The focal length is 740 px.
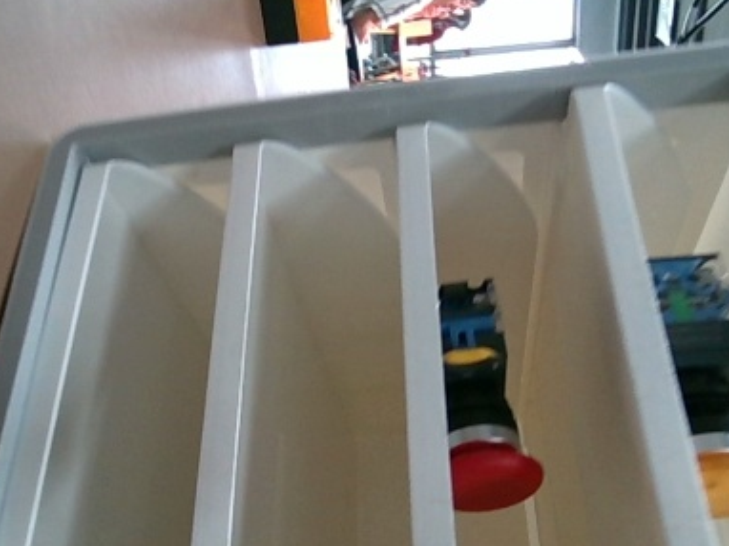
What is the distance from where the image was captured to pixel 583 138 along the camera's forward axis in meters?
0.272

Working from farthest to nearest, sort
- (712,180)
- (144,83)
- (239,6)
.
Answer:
(239,6), (144,83), (712,180)

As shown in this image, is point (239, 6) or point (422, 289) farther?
point (239, 6)

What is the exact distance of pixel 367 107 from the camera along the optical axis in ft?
0.965

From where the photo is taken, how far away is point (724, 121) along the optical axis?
0.300 m

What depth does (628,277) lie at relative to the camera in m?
0.235

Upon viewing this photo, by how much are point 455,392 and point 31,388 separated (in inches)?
5.75

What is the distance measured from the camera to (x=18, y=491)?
0.229m

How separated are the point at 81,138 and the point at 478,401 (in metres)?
0.190

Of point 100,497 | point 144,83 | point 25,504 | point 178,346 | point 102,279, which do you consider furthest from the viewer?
point 144,83

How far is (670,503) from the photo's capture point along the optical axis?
19.5 cm

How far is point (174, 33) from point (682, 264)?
0.343m

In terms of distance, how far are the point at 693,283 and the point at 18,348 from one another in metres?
0.229

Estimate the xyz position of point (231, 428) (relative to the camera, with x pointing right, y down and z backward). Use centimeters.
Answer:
(-4.2, 4.9, -22.7)

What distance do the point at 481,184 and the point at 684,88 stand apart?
84mm

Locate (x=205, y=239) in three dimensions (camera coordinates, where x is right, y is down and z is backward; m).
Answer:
(-0.075, -0.015, -0.345)

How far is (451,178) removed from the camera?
0.315 meters

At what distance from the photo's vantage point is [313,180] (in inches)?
12.34

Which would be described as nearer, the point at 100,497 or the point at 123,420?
the point at 100,497

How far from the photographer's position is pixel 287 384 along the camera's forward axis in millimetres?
321

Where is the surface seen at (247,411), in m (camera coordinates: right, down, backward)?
(-0.039, 0.046, -0.240)

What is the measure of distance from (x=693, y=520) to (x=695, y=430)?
41 millimetres
